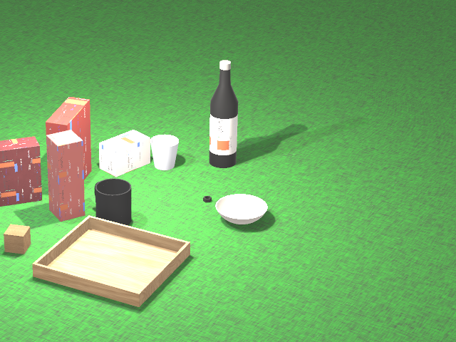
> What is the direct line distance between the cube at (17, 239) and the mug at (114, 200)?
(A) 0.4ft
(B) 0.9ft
B
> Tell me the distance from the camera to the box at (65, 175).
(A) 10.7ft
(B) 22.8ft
A
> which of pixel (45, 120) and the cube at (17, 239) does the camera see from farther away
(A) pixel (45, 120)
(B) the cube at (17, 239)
A
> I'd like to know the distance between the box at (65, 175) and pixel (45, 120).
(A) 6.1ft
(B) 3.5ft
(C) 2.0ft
C
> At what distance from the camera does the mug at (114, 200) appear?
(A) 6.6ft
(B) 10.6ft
B
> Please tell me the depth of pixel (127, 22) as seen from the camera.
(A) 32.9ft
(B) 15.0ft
B
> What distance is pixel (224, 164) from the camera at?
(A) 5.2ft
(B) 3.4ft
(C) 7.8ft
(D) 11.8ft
D
